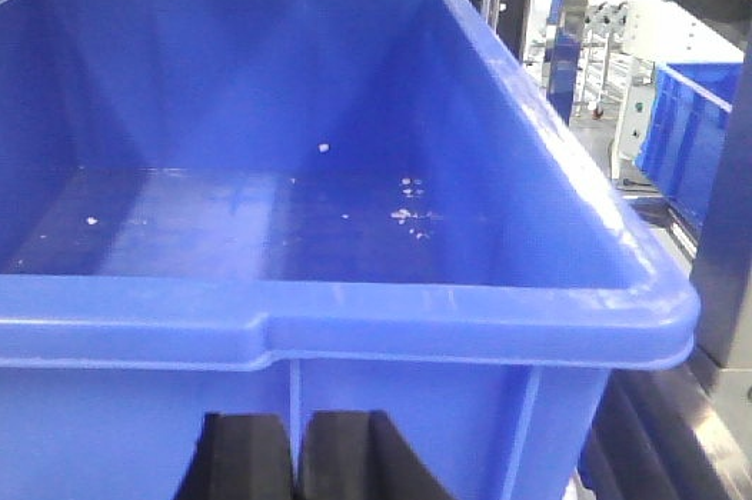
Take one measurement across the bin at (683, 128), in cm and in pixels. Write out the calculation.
True span ≈ 18.4 cm
Edge pixels: (668, 197), (699, 64)
Apparent span = √((699 − 668)² + (197 − 64)²) = 137 px
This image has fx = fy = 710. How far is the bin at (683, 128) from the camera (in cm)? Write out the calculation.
Distance = focal length × true span / apparent span = 710 × 18.4 / 137 = 95.4 cm
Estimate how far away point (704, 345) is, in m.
0.38
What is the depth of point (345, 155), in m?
0.64
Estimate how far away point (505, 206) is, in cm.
33.4
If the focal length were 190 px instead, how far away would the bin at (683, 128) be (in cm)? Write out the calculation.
Distance = focal length × true span / apparent span = 190 × 18.4 / 137 = 25.5 cm
